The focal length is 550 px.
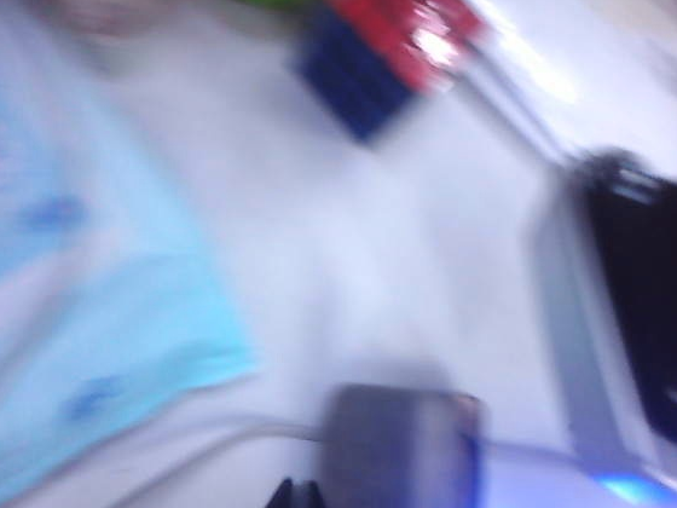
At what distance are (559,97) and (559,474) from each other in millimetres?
214

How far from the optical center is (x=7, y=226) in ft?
0.608

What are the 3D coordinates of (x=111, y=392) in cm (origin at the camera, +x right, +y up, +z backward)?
(-7.8, -4.8, -19.1)

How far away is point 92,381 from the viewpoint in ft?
0.612

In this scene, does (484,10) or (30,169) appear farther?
(484,10)

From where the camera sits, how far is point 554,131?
32.1 cm

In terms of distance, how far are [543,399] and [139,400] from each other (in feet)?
0.667

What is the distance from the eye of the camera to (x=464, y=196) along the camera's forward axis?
0.299 m

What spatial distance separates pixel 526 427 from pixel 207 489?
0.162 metres

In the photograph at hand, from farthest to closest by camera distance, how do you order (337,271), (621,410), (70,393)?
(337,271) > (70,393) > (621,410)

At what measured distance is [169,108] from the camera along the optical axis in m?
0.255

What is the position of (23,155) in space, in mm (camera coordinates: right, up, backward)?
(-107, 33, -191)

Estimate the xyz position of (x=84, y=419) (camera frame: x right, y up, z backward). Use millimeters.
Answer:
(-86, -56, -188)

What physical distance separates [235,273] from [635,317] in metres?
0.181

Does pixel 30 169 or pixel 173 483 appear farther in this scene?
pixel 173 483

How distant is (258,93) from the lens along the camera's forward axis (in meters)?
0.271

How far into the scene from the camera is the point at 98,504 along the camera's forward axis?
0.696 feet

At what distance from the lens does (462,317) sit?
11.13 inches

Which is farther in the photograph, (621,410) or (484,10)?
(484,10)

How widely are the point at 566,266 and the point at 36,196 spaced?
17.0cm

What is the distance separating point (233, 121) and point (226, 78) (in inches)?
0.87

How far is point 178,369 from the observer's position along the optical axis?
20.7cm

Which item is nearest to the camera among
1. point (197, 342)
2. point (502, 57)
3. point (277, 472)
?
point (197, 342)
